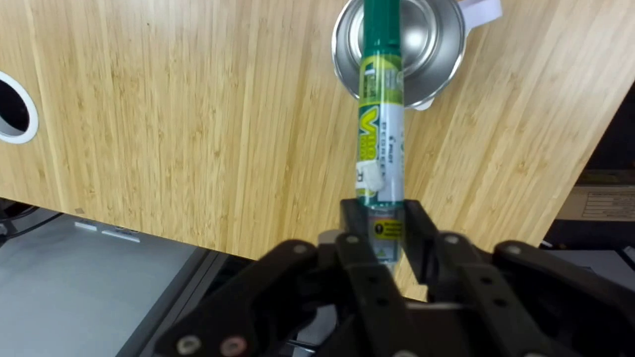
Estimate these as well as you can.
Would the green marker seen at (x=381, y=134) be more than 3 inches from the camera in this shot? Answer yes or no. yes
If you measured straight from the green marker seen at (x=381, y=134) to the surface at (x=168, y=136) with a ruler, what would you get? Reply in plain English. Straight-line distance, the green marker seen at (x=381, y=134) to the surface at (x=168, y=136): 13.2 inches.
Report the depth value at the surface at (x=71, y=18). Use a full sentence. Relative to the camera, the surface at (x=71, y=18) sits at a depth of 15.4 inches.
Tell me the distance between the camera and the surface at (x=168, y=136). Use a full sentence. Along the camera's viewing axis, the surface at (x=168, y=136) is 17.1 inches out.
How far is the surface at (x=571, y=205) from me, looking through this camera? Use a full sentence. From the lens, the surface at (x=571, y=205) is about 49.5 inches away.
